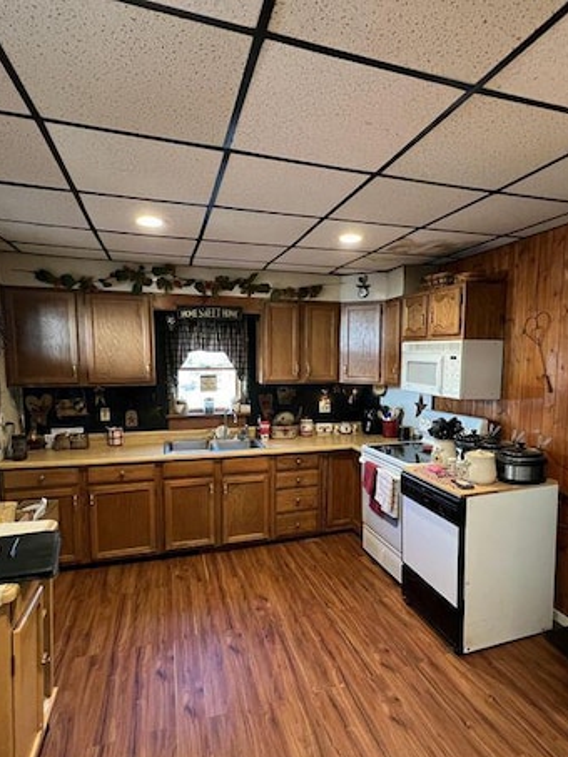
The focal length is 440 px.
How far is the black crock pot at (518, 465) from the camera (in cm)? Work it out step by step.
Opposite edges: (496, 464), (547, 464)
Actual size ≈ 30.4 cm
Size in pixels = 547 - 496 = 51 px
Distance = focal length · actual size / size in pixels = 440 · 30.4 / 51 = 262.3 cm
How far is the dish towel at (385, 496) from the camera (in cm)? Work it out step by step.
Opposite edges: (387, 470), (386, 514)
Actual size ≈ 32.7 cm
Size in pixels = √((387 - 386)² + (514 - 470)²) = 44 px
Distance = focal length · actual size / size in pixels = 440 · 32.7 / 44 = 327.0 cm
